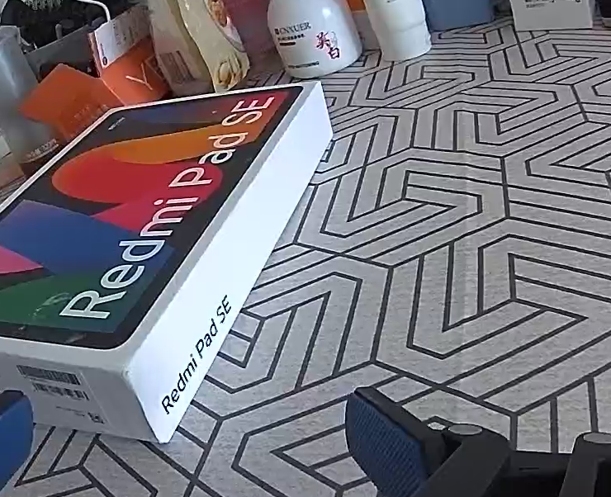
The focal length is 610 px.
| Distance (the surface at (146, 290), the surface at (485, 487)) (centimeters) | 19.4 |
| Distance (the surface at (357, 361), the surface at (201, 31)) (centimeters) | 33.6 |
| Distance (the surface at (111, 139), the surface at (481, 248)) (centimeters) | 25.8 |
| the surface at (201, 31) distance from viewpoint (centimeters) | 47.4 |
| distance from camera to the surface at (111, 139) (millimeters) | 402 |
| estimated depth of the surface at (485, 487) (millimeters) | 79 |
